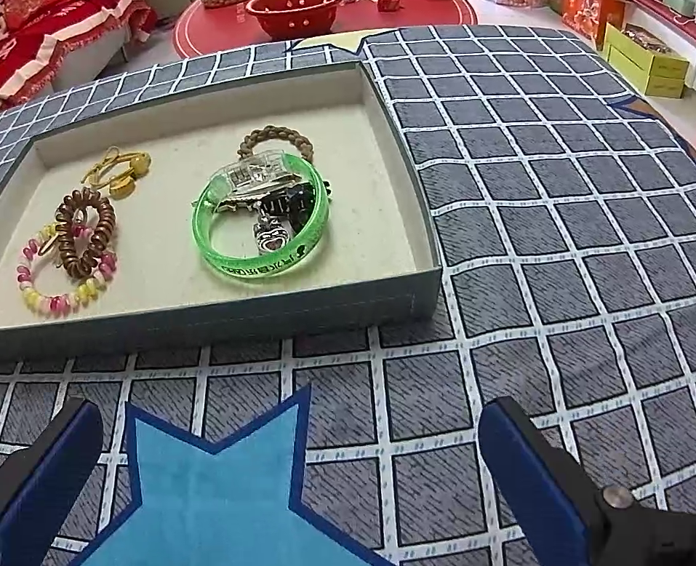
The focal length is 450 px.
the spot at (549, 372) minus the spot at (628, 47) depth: -121cm.
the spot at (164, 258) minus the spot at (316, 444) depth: 7cm.
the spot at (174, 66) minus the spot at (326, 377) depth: 24cm.
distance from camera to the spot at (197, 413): 18cm.
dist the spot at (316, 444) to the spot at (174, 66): 44cm.
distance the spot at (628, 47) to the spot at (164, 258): 197cm.
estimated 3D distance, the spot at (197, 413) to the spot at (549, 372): 16cm.
